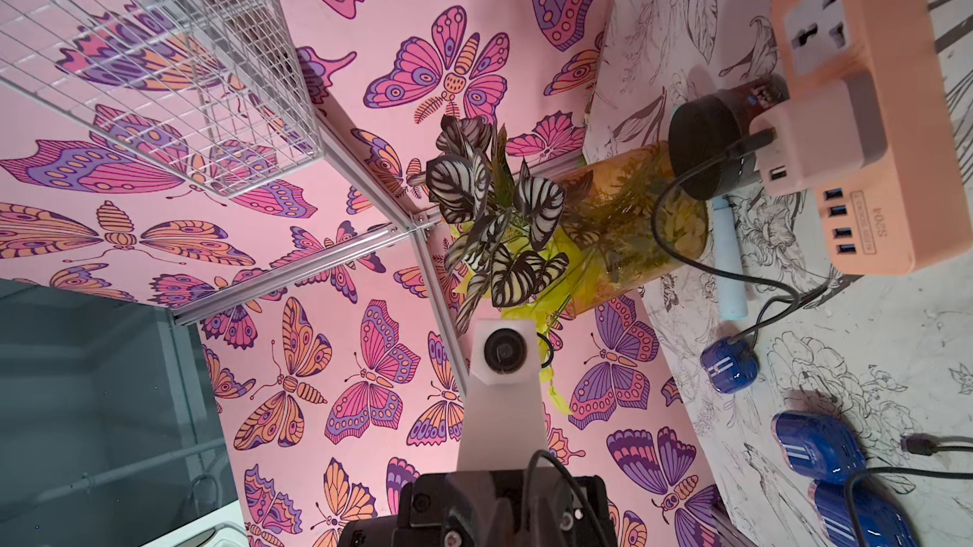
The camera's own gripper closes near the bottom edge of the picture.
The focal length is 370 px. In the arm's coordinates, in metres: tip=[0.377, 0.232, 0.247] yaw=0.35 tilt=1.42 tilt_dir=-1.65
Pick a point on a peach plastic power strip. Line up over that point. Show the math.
Peach plastic power strip: at (894, 173)
Going straight down, the gripper lands: right of the image
Error right in the image ≈ -0.045 m
Error up in the image ≈ -0.087 m
Image right, in the arm's axes = (cos(yaw), sin(yaw)) = (cos(0.35), sin(0.35)) = (0.939, 0.343)
Image up, in the arm's axes = (-sin(yaw), cos(yaw)) = (-0.343, 0.939)
Move = error right * image right + error up * image up = -0.045 * (0.939, 0.343) + (-0.087) * (-0.343, 0.939) = (-0.012, -0.097) m
Goal = tip + move = (0.377, 0.232) + (-0.012, -0.097) = (0.365, 0.135) m
Length of the move = sqrt((-0.012)^2 + (-0.097)^2) = 0.098 m
Lined up before moving (within 0.02 m)? 0.098 >= 0.02, so no
